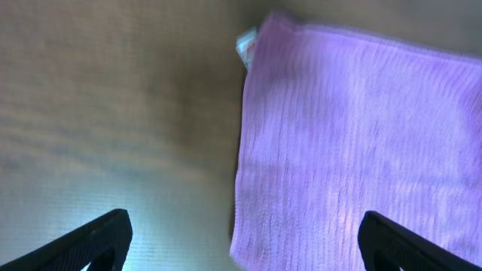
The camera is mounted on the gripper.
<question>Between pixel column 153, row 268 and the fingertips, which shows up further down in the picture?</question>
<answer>pixel column 153, row 268</answer>
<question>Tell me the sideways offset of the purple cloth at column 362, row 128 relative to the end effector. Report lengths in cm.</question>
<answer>12.5 cm right</answer>
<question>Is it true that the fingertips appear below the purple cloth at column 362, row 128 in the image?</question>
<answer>yes</answer>
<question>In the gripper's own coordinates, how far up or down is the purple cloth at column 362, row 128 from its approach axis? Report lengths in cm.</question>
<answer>3.2 cm down</answer>
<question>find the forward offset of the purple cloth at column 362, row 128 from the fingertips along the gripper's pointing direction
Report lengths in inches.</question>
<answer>6.3 in</answer>
